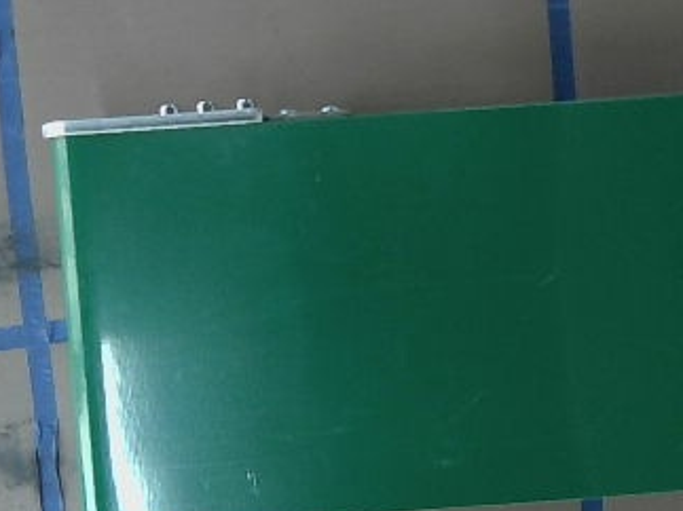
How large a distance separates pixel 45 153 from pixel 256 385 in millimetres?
153

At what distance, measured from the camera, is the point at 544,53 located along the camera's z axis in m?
0.442

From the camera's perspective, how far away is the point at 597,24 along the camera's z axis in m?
0.443

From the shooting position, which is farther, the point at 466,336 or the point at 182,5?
the point at 182,5

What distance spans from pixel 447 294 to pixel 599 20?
15.8 cm

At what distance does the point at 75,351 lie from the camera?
370 millimetres

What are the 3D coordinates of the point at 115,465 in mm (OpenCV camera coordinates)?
(-86, 80, 367)

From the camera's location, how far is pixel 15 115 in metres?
0.435

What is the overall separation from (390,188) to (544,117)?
0.212 feet

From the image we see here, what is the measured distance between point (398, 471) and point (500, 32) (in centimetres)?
20.1

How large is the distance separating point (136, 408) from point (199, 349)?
0.108ft

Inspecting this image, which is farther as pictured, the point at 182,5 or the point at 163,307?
the point at 182,5

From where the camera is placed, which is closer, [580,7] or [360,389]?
[360,389]

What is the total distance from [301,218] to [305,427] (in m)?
0.079

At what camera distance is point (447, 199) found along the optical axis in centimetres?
37.2

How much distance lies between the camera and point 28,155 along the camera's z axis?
1.429 feet

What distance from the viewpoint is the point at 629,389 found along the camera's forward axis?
1.228 ft

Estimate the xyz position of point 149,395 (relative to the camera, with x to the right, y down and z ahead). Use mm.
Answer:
(-73, 53, 367)

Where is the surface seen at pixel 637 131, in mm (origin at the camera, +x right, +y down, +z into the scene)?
(113, -47, 376)

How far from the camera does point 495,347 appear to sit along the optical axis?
372 mm

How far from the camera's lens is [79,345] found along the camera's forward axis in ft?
1.209
